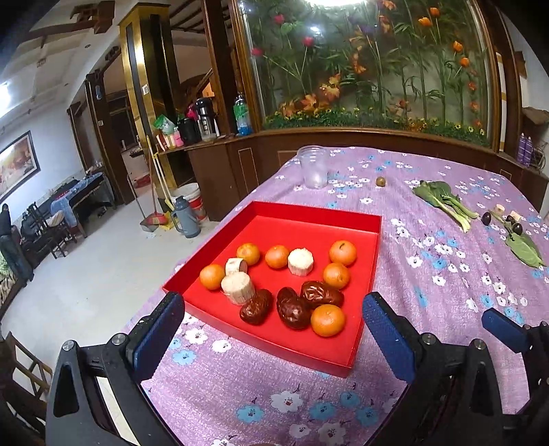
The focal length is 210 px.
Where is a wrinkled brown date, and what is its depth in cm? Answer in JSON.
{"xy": [254, 313], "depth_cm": 20.7}
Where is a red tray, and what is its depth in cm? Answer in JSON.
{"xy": [266, 225], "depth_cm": 37.6}
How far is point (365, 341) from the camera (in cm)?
17.9
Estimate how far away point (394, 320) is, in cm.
7.5
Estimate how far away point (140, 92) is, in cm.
142.6
